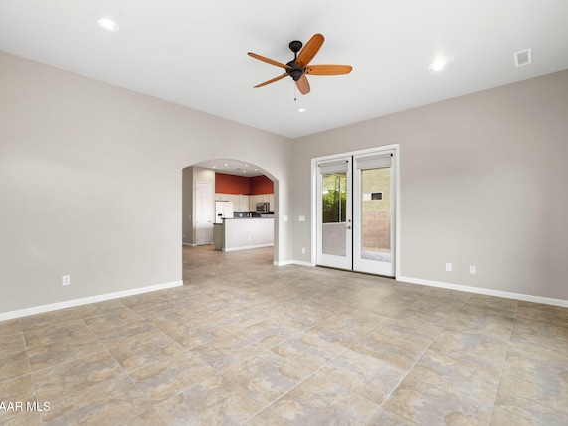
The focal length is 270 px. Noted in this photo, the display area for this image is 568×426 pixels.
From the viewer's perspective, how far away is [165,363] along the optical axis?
2.15 metres

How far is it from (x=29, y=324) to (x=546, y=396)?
15.5 ft

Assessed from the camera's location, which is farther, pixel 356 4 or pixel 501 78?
pixel 501 78

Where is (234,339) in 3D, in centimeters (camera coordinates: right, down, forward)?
(-50, 125, 261)

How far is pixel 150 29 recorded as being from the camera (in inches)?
107

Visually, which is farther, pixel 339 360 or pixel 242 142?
pixel 242 142

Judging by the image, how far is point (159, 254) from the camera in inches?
169

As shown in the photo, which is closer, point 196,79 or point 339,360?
point 339,360

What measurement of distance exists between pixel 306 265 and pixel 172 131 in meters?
4.14

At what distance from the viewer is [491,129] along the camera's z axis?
421 centimetres

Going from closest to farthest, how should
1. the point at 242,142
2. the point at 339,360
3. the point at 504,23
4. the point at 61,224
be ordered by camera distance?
1. the point at 339,360
2. the point at 504,23
3. the point at 61,224
4. the point at 242,142

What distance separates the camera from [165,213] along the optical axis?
4.38 m

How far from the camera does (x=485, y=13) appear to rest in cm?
264

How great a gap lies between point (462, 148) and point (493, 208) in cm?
104

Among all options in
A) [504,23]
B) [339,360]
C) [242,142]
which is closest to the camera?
[339,360]

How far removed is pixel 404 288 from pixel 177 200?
4.13 meters

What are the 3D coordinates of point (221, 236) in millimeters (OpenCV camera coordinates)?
(-2165, 823, 8991)

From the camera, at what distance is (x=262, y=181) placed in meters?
12.5

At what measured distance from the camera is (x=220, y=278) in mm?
5092

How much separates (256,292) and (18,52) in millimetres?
4362

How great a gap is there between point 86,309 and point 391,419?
363 cm

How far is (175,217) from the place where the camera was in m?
4.50

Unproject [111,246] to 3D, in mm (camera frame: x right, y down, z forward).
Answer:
(-2539, 500, 3784)
